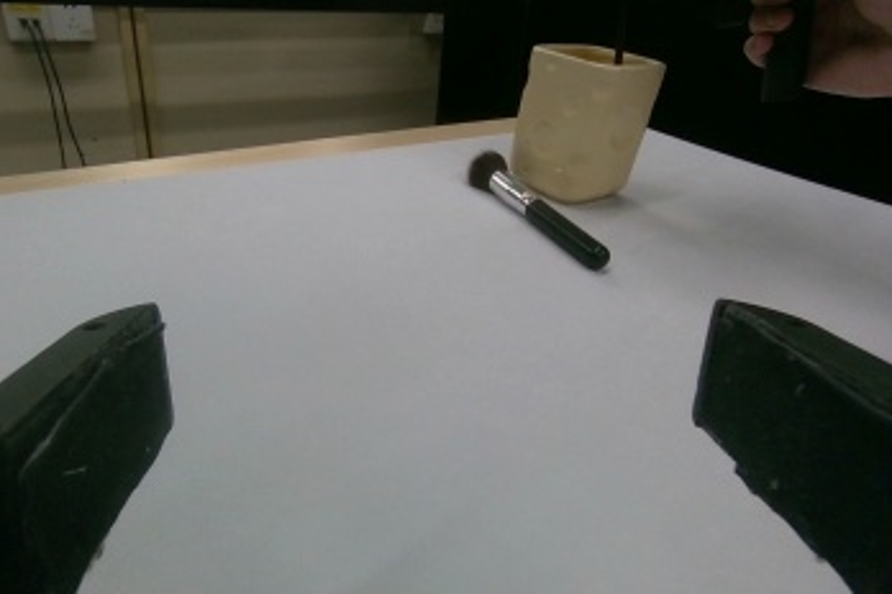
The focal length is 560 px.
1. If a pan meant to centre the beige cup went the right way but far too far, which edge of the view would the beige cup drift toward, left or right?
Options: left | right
left
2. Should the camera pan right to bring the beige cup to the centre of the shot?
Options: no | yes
yes
